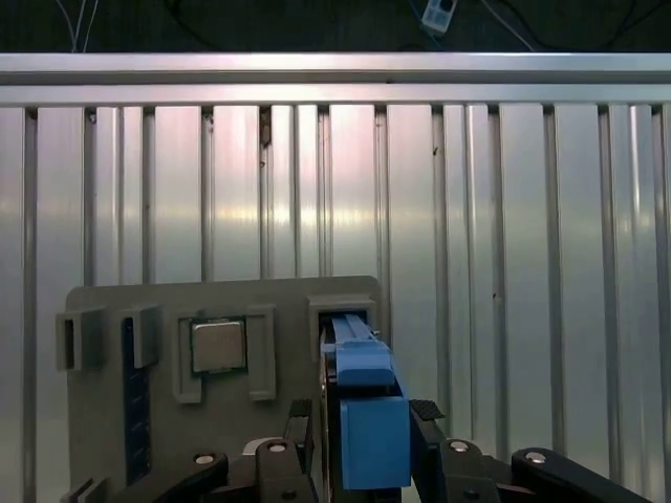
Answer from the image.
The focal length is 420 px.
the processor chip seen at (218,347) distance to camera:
0.263 m
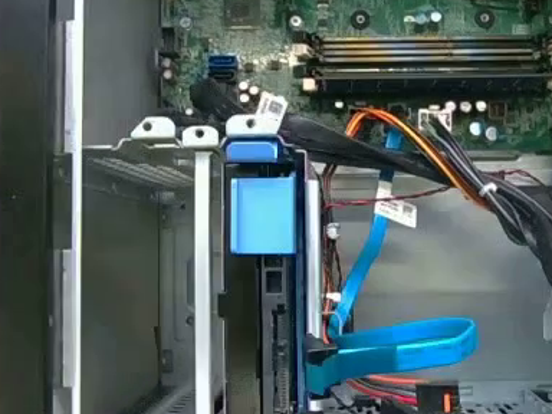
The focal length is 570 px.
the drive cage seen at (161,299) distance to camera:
0.357 m
